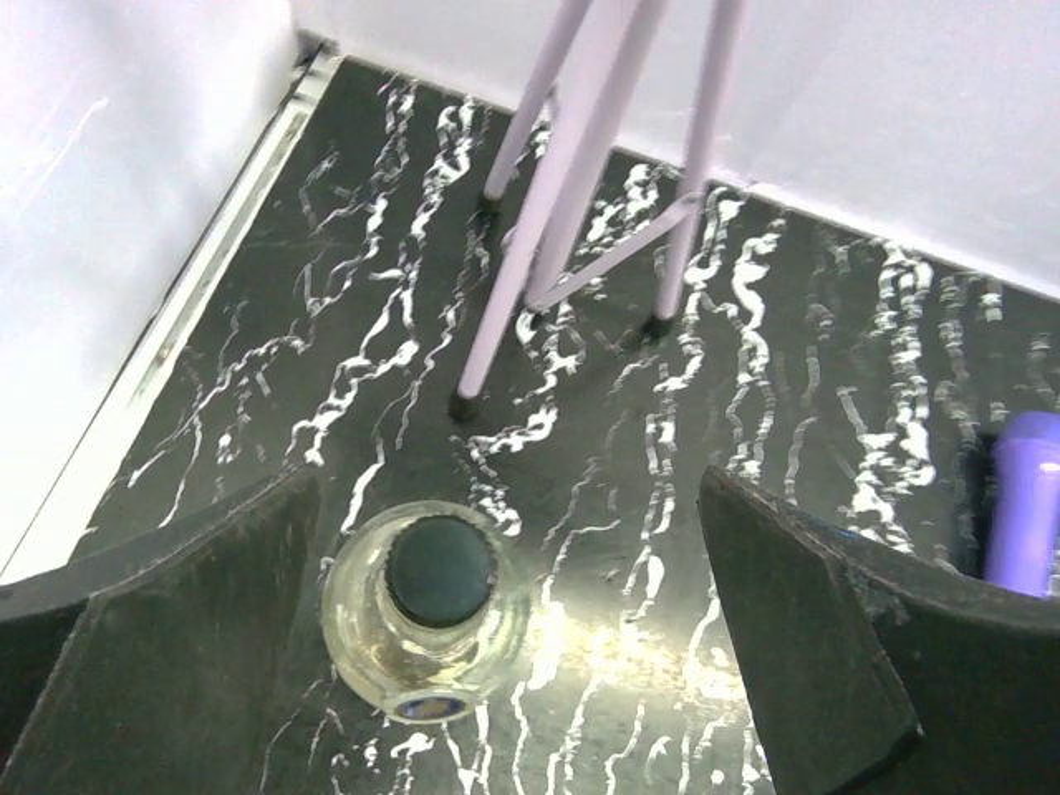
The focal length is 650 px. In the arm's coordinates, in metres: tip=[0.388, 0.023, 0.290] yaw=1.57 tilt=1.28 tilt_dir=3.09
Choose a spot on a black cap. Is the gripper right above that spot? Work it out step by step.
Black cap: at (439, 562)
Spot straight below the gripper: (444, 606)
Offset right in the image ≈ -0.014 m
Offset up in the image ≈ -0.015 m, after correcting for the viewing angle (in raw pixels, the point is above the landing spot)
Image right, in the arm's axes = (cos(yaw), sin(yaw)) = (cos(1.57), sin(1.57)) = (0.001, 1.000)
Image up, in the arm's axes = (-sin(yaw), cos(yaw)) = (-1.000, 0.001)
Move = offset right × image right + offset up × image up = -0.014 × (0.001, 1.000) + (-0.015) × (-1.000, 0.001) = (0.015, -0.014) m
Goal = tip + move = (0.388, 0.023) + (0.015, -0.014) = (0.403, 0.009) m
Length of the move = √(0.015² + (-0.014)²) = 0.021 m
Lined up (within 0.02 m)? 0.021 ≥ 0.02, so no
